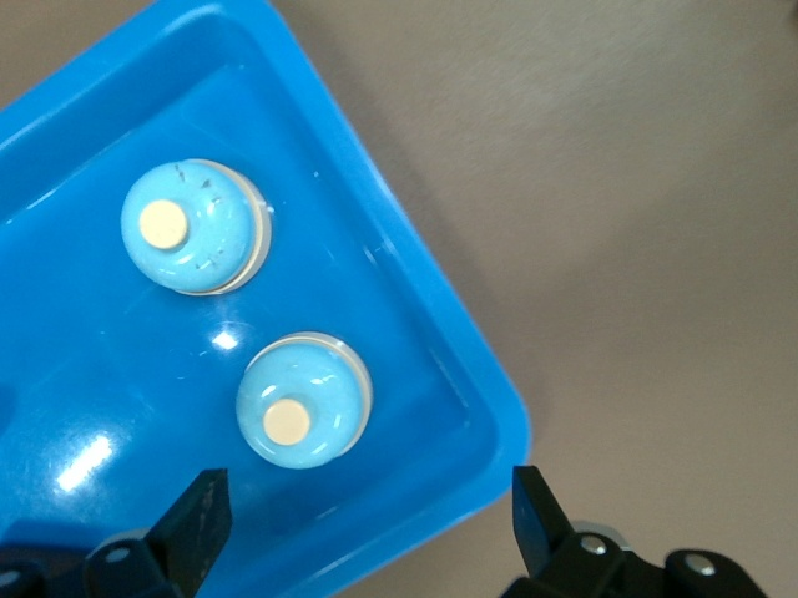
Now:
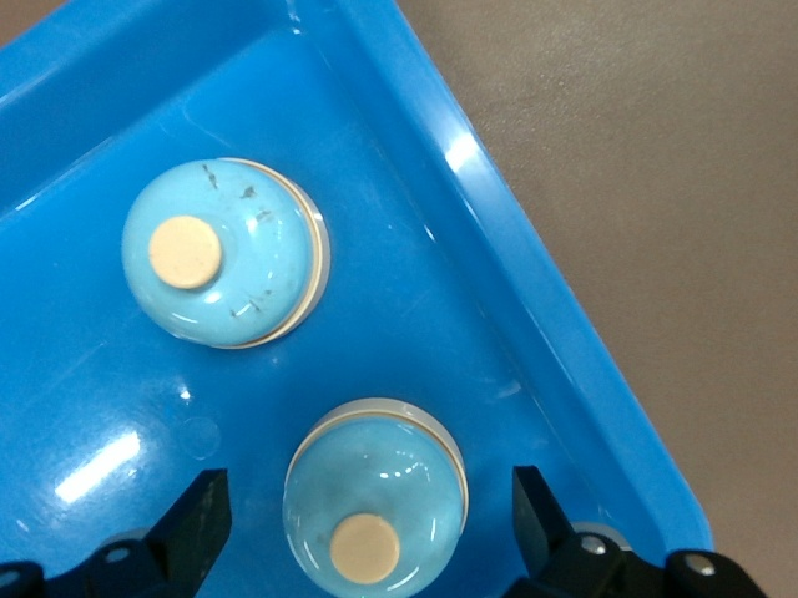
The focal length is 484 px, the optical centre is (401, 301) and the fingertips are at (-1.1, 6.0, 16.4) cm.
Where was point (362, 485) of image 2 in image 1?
[287, 383]
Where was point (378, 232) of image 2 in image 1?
[305, 212]
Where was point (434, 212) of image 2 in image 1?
[342, 198]
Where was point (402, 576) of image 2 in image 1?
[315, 445]
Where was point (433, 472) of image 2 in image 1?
[340, 378]
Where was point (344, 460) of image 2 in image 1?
[277, 367]
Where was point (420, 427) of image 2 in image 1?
[334, 350]
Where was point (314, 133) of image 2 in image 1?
[259, 140]
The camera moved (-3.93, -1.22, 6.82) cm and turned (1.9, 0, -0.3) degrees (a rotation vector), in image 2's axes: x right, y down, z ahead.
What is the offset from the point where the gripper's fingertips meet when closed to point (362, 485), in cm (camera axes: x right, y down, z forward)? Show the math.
In image 1: (287, 383)
Lens distortion: small
Without the rotation = (287, 383) rotated by (-1.9, 0, 0.3) degrees = (286, 399)
Parallax in y = 399 - 485 = -86 px
Pixels from centre = 399 - 301 = 98 px
Depth = (focal length · move down - pixels from centre · move ahead) / parallax = (484 · (-1.22) - 98 · 6.82) / (-86) = (-590.48 - 668.36) / (-86) = -1258.84 / (-86) = 14.6 cm
Right of the camera = (x - centre x) · depth / focal length = (362 - 401) · 14.6 / 484 = -1.2 cm
Down from the camera = (y - centre y) · depth / focal length = (485 - 301) · 14.6 / 484 = 5.6 cm
Offset = (right, down, depth) - fingertips = (-1.2, 5.6, 14.6) - (-1.1, 6.0, 16.4) = (-0.1, -0.4, -1.8) cm
Is that point where the fingertips would close? yes
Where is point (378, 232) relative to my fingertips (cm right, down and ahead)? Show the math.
In image 1: (305, 212)
Lens distortion: small
Without the rotation = (305, 212) rotated by (-1.9, 0, 0.3) degrees = (306, 228)
Parallax in x = 306 - 378 = -72 px
Pixels from centre = 306 - 401 = -95 px
Depth = (focal length · move right - pixels from centre · move ahead) / parallax = (484 · (-3.93) - (-95) · 6.82) / (-72) = (-1902.12 - (-647.9)) / (-72) = -1254.22 / (-72) = 17.4 cm
Right of the camera = (x - centre x) · depth / focal length = (378 - 401) · 17.4 / 484 = -0.8 cm
Down from the camera = (y - centre y) · depth / focal length = (232 - 301) · 17.4 / 484 = -2.5 cm
Offset = (right, down, depth) - fingertips = (-0.8, -2.5, 17.4) - (-1.1, 6.0, 16.4) = (0.3, -8.5, 1.0) cm
Is that point where the fingertips would close? no
